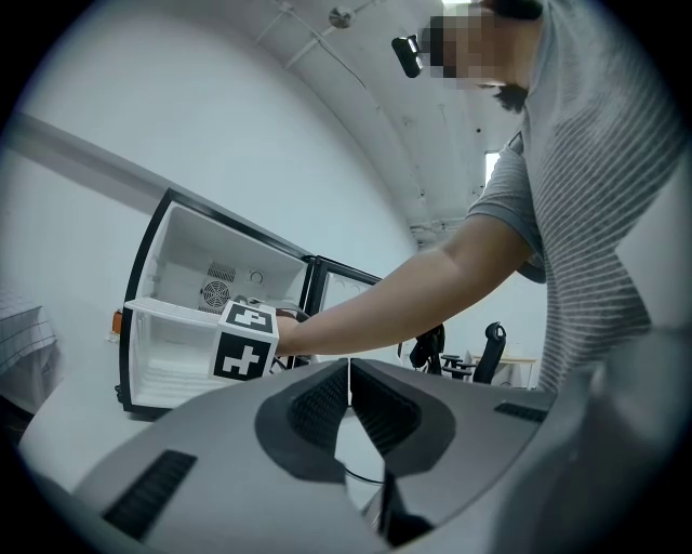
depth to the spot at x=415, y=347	172.0 cm
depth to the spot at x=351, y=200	159.8 cm
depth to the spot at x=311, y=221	119.4 cm
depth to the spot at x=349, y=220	156.0 cm
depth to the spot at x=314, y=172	119.3 cm
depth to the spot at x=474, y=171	177.9 cm
